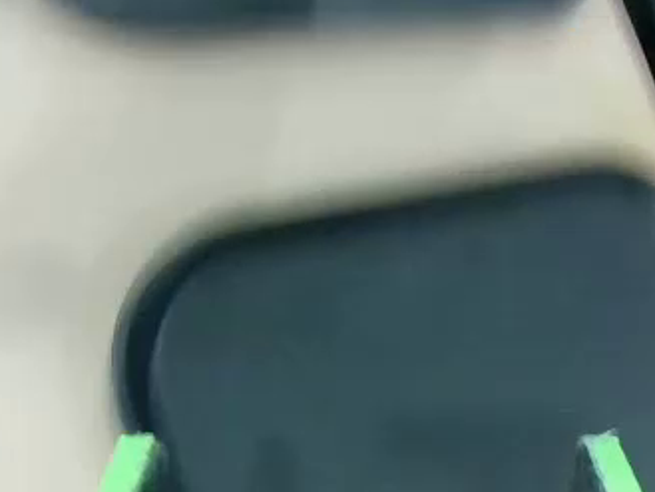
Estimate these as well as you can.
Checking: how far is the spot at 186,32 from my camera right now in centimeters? It's roughly 26.1 centimeters from the lens.
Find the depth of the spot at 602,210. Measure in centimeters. About 29.3 centimeters.
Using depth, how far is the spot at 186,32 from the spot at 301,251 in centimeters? Close to 9.4 centimeters.
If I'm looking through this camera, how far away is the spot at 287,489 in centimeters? 23.1 centimeters.
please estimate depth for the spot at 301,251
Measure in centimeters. The camera is 25.1 centimeters from the spot at 301,251.
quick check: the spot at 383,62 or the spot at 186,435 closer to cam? the spot at 186,435
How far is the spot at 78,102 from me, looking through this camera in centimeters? Roughly 24.4 centimeters.
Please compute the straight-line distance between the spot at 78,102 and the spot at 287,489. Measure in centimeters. About 15.3 centimeters.
